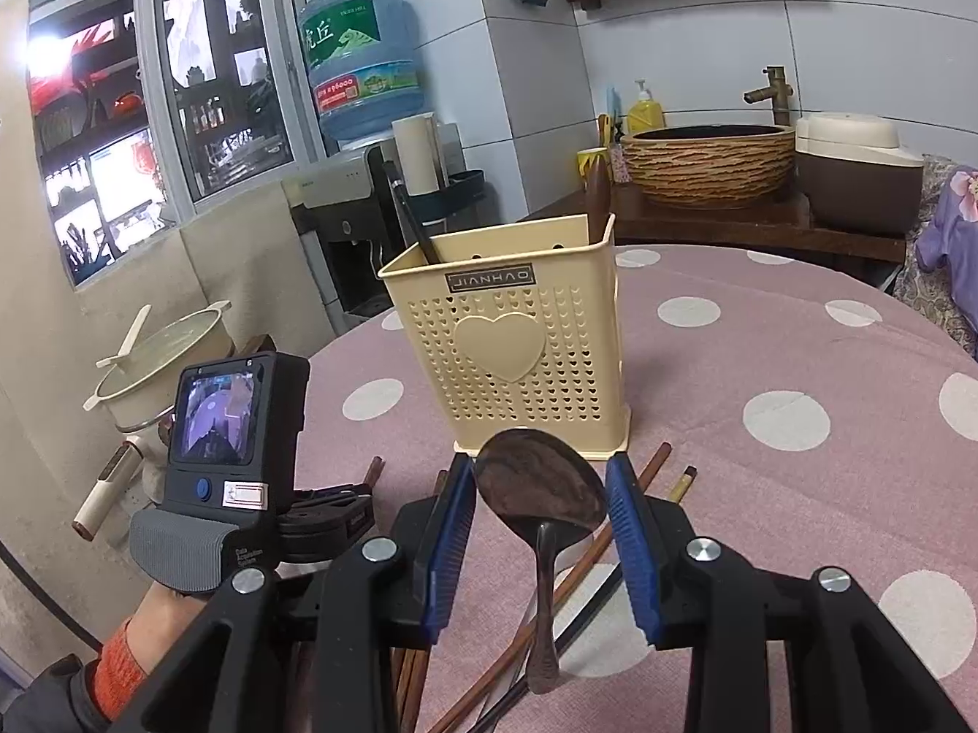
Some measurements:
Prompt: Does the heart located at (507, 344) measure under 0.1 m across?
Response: Yes.

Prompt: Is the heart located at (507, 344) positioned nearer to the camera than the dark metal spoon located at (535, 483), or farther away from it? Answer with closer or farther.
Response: Farther.

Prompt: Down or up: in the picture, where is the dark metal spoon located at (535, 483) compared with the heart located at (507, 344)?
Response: Down.

